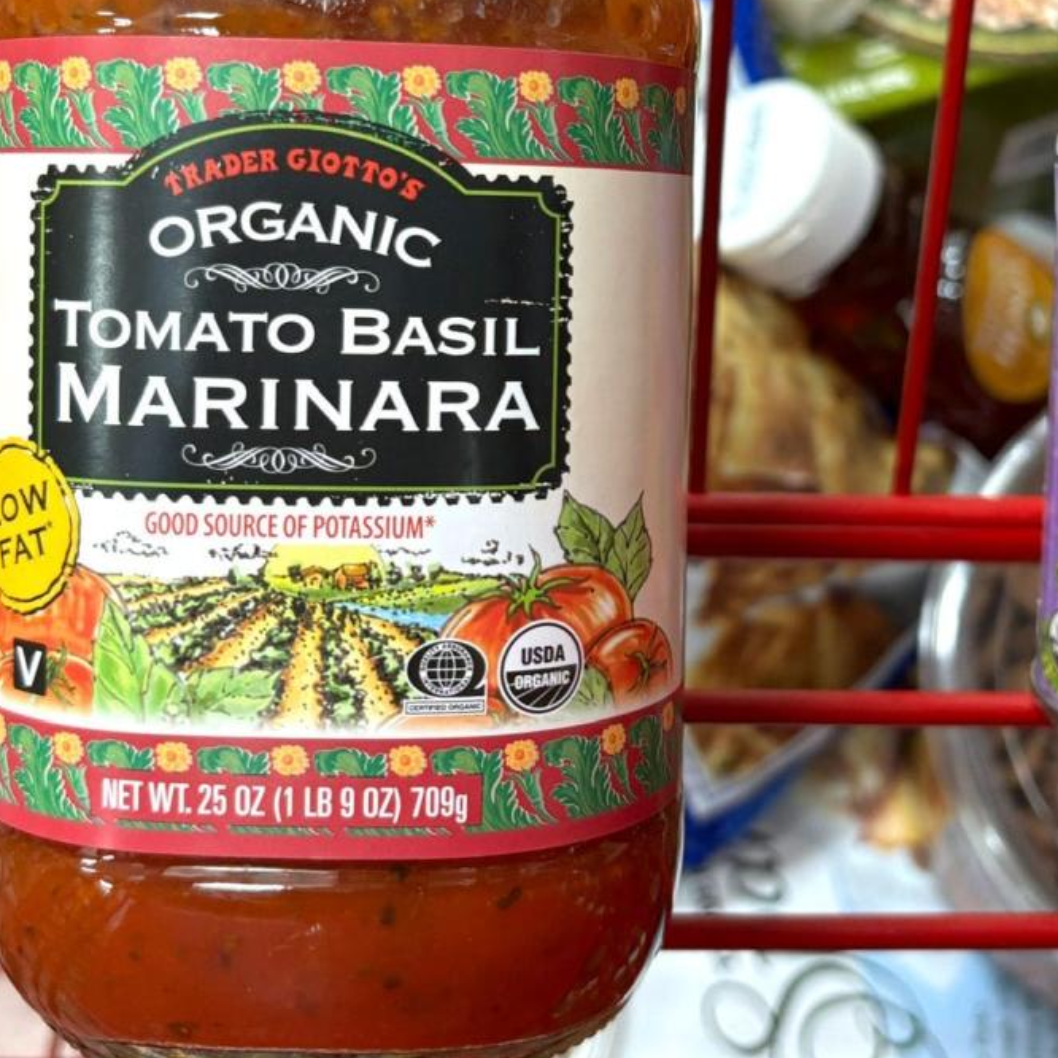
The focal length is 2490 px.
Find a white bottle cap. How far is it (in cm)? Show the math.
Pixel: (793, 186)
Edges: (791, 78), (796, 297)
Size in pixels = √((796 − 791)² + (297 − 78)²) = 219 px
Real size ≈ 4.1 cm
Distance = focal length × real size / size in pixels = 2490 × 4.1 / 219 = 46.6 cm
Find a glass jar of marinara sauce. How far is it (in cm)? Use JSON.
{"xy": [331, 393], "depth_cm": 31.4}
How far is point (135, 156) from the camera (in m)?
0.313
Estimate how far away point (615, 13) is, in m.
0.323
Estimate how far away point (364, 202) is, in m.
0.312
